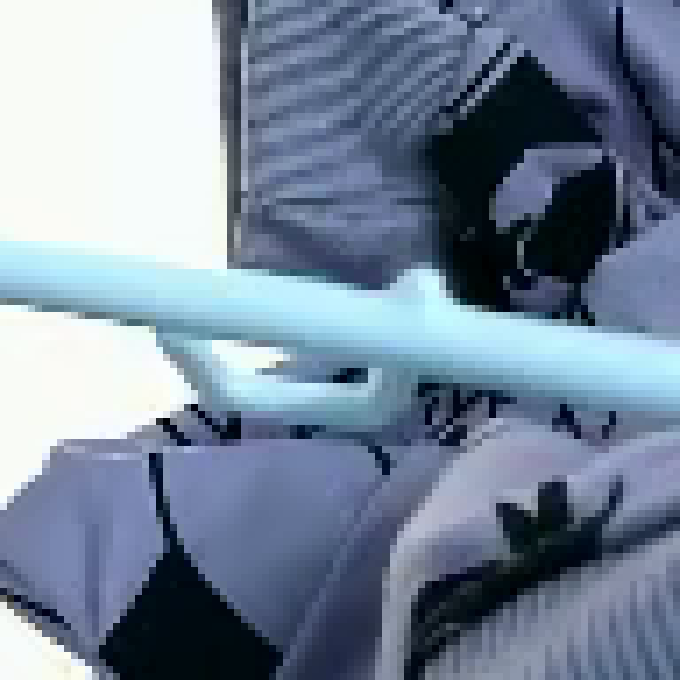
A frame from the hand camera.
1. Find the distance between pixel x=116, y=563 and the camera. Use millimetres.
335
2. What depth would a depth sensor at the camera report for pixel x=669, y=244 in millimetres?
346
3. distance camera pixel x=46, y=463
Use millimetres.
341
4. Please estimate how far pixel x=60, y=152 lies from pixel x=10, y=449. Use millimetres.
61
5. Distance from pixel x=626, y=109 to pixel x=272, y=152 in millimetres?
89
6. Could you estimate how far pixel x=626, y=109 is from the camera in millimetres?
383
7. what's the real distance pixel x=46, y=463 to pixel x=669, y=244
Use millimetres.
133
